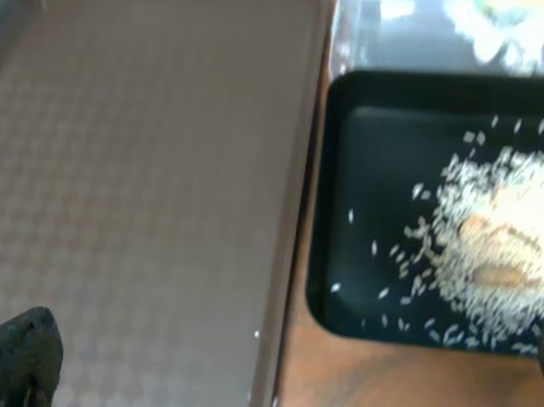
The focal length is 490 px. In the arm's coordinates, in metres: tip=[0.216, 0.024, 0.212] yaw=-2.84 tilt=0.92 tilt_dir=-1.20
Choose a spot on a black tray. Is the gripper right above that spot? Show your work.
Black tray: at (400, 117)
Spot straight below the gripper: (327, 402)
Gap right in the image ≈ 0.061 m
Gap up in the image ≈ 0.196 m
Image right, in the arm's axes = (cos(yaw), sin(yaw)) = (cos(-2.84), sin(-2.84)) = (-0.955, -0.297)
Image up, in the arm's axes = (-sin(yaw), cos(yaw)) = (0.297, -0.955)
Move = gap right × image right + gap up × image up = 0.061 × (-0.955, -0.297) + 0.196 × (0.297, -0.955) = (0.000, -0.205) m
Goal = tip + move = (0.216, 0.024) + (0.000, -0.205) = (0.216, -0.181) m
Length of the move = √(0.000² + (-0.205)²) = 0.205 m
Lined up (within 0.02 m)? 0.205 ≥ 0.02, so no
